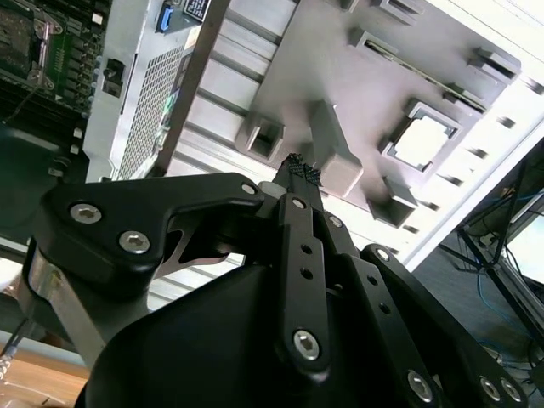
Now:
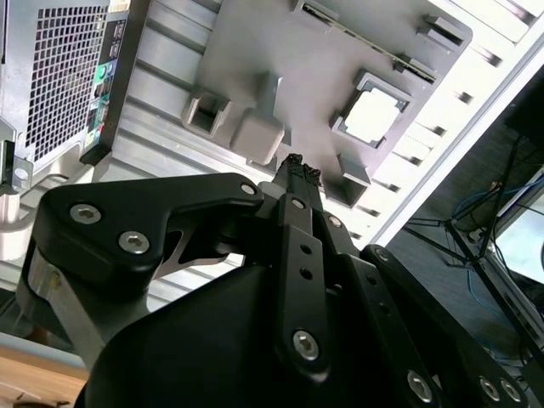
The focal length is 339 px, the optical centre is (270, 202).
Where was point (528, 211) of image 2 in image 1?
[539, 217]
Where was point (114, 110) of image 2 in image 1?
[173, 135]
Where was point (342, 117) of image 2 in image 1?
[393, 143]
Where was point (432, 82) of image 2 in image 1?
[482, 111]
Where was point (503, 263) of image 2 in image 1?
[517, 268]
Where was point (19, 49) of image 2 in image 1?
[132, 99]
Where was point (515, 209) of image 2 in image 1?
[527, 215]
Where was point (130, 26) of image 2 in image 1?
[195, 59]
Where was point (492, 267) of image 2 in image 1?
[504, 272]
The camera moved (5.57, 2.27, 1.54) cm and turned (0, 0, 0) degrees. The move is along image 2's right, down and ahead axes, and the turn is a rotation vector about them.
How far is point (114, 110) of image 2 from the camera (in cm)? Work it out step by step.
In image 1: (173, 135)
Lens distortion: small
Without the rotation = (173, 135) rotated by (0, 0, 0) degrees = (173, 135)
Parallax in x = 173 - 114 = 59 px
Pixels from centre = 173 - 270 = -97 px
Depth = (focal length × move right - pixels from centre × move ahead) / parallax = (339 × 5.57 - (-97) × 1.54) / 59 = (1888.23 - (-149.38)) / 59 = 2037.61 / 59 = 34.5 cm
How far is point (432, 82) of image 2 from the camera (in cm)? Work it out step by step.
In image 1: (482, 111)
Lens distortion: small
Without the rotation = (482, 111) rotated by (0, 0, 0) degrees = (482, 111)
Parallax in x = 482 - 432 = 50 px
Pixels from centre = 482 - 270 = 212 px
Depth = (focal length × move right - pixels from centre × move ahead) / parallax = (339 × 5.57 - 212 × 1.54) / 50 = (1888.23 - 326.48) / 50 = 1561.75 / 50 = 31.2 cm
